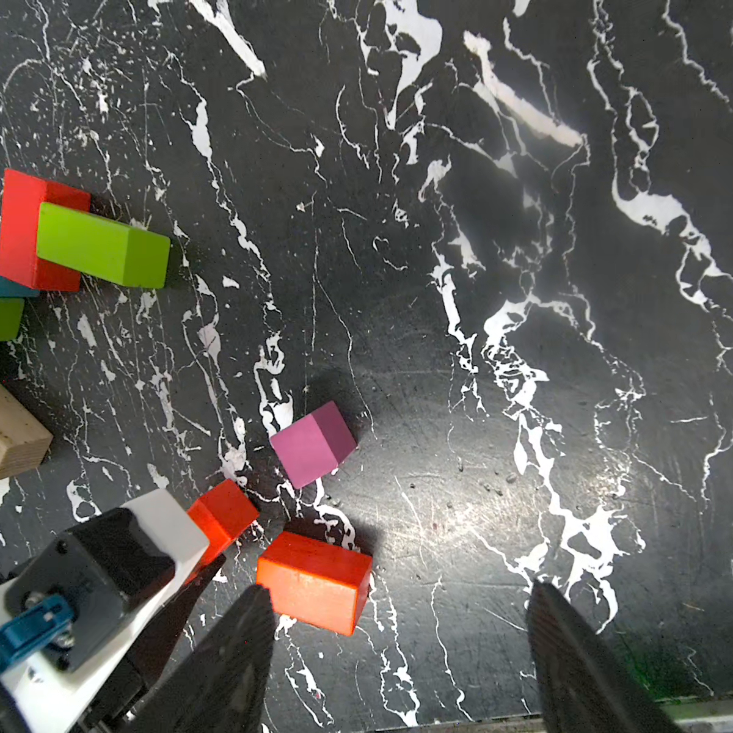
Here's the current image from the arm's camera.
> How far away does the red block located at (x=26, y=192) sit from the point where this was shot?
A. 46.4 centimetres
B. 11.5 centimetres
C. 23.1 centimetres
C. 23.1 centimetres
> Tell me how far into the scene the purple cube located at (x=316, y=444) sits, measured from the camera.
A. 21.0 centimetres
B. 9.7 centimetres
A. 21.0 centimetres
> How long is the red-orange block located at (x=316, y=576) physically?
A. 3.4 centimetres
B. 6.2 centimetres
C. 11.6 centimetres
B. 6.2 centimetres
